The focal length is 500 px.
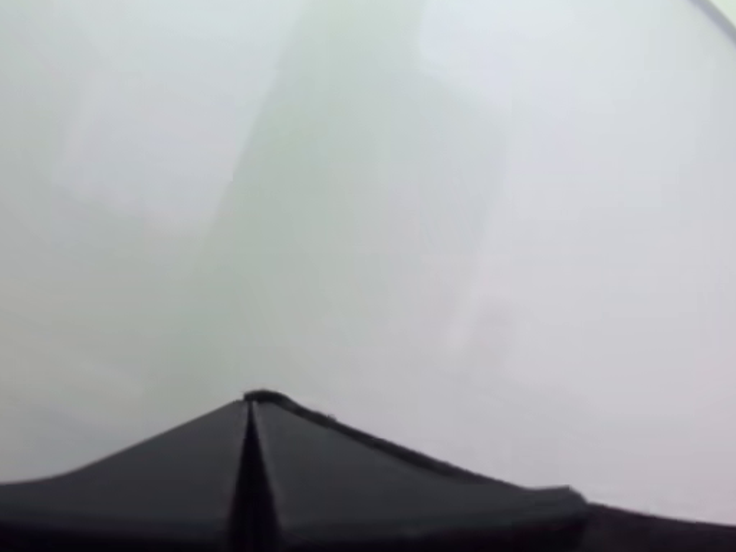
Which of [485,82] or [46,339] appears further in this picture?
[485,82]

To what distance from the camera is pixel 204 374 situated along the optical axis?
0.441 meters

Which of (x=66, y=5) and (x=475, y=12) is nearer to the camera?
(x=66, y=5)

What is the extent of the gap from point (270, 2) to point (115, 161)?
0.233 meters

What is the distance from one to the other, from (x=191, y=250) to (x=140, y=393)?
5.78 inches

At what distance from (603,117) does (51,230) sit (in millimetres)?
636

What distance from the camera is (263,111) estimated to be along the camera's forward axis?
1.490 feet

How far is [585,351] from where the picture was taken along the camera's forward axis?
54.0 centimetres

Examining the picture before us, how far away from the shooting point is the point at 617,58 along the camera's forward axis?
0.556m

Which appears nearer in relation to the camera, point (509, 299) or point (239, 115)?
point (239, 115)

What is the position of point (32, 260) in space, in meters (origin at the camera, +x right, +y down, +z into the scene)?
(-0.322, -0.016, 0.401)

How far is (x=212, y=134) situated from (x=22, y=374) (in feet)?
1.014

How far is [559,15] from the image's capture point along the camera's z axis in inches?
21.09

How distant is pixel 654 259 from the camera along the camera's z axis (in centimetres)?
56.5

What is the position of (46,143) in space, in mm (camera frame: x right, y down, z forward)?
(-311, -137, 404)

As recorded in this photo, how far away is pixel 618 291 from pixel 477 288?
201 mm

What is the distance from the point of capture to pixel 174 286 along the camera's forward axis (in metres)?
0.435

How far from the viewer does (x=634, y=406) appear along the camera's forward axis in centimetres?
56.3

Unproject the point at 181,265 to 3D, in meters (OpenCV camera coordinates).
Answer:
(-0.172, -0.010, 0.436)

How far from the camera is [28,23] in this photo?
39.5cm

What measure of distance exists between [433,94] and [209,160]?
0.789ft
